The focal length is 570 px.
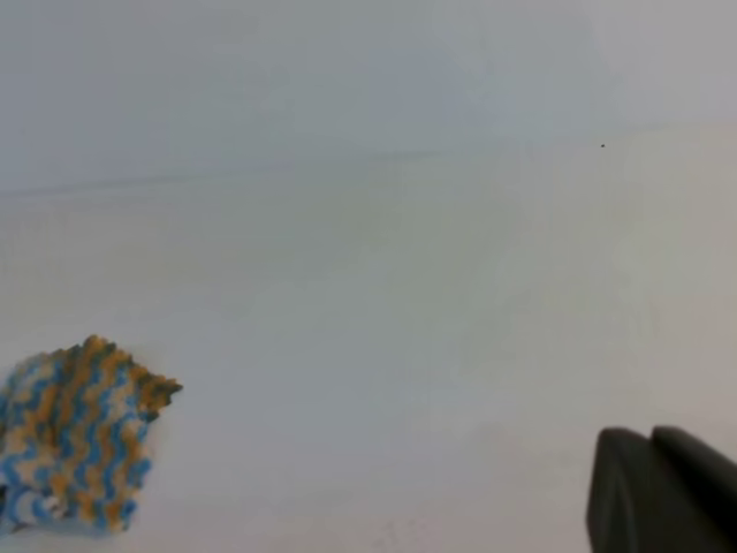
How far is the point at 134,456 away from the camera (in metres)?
0.284

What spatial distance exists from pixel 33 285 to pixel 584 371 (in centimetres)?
37.9

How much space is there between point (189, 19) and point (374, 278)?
260 mm

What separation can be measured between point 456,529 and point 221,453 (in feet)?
0.397

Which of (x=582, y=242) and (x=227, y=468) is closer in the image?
(x=227, y=468)

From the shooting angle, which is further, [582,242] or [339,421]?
[582,242]

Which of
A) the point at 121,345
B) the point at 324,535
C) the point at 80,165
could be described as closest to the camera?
the point at 324,535

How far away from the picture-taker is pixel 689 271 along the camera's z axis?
404 millimetres

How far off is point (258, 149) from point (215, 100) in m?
0.055

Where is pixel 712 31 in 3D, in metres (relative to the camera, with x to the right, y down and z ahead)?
(0.302, -0.207, 0.502)

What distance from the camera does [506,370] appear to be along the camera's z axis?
0.333 metres

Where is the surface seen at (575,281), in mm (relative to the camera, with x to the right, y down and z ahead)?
(146, 10, 399)

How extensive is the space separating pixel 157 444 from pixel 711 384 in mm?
303

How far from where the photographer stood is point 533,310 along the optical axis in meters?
0.375

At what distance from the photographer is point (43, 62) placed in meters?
0.468

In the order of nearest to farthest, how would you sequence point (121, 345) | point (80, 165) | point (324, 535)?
point (324, 535) → point (121, 345) → point (80, 165)

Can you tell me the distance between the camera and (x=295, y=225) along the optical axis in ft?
1.550

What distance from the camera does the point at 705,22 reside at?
499 mm

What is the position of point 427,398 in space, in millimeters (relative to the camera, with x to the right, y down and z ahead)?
(34, 73, 316)

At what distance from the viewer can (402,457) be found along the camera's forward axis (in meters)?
0.285

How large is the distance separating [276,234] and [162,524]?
249 mm

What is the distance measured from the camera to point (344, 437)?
0.296 m

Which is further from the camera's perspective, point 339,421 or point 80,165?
point 80,165
